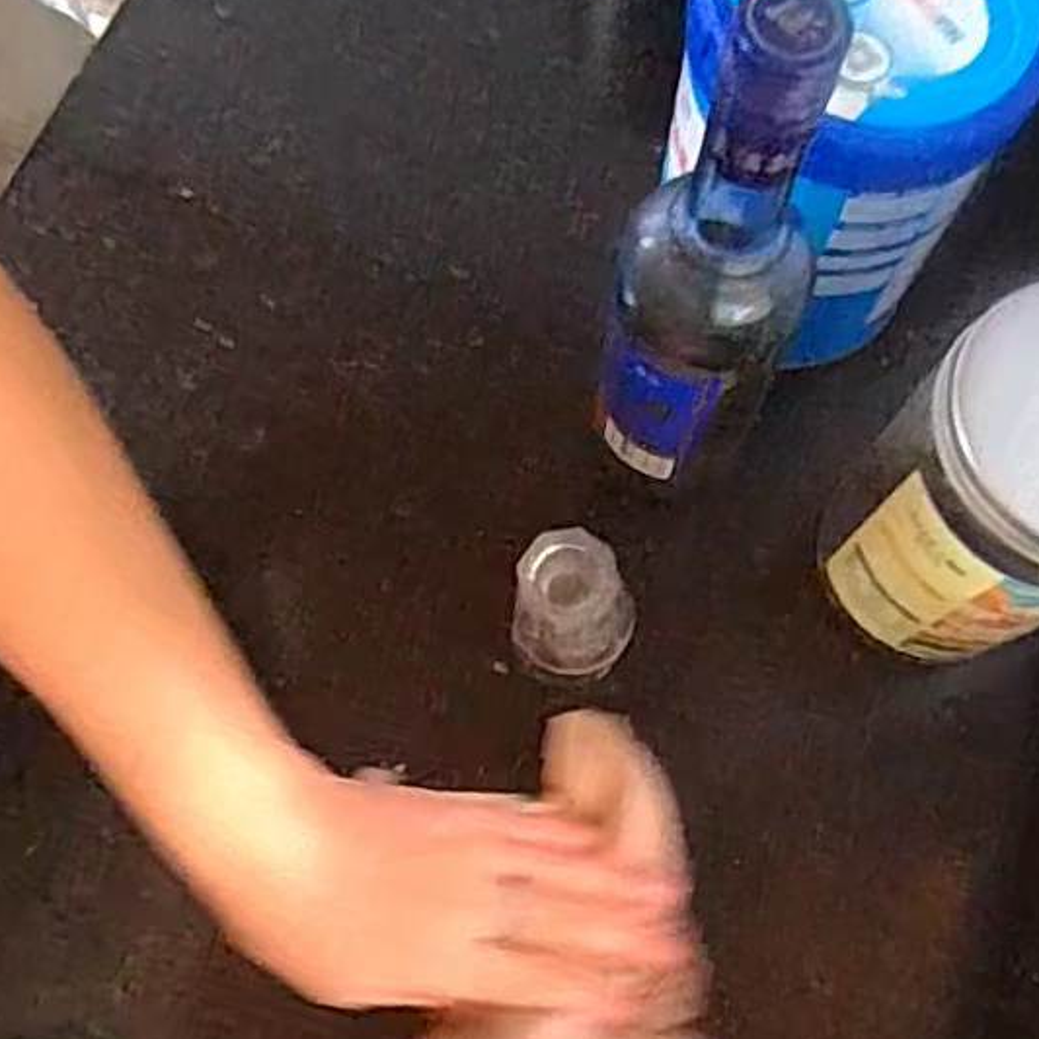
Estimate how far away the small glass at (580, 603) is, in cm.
43.1
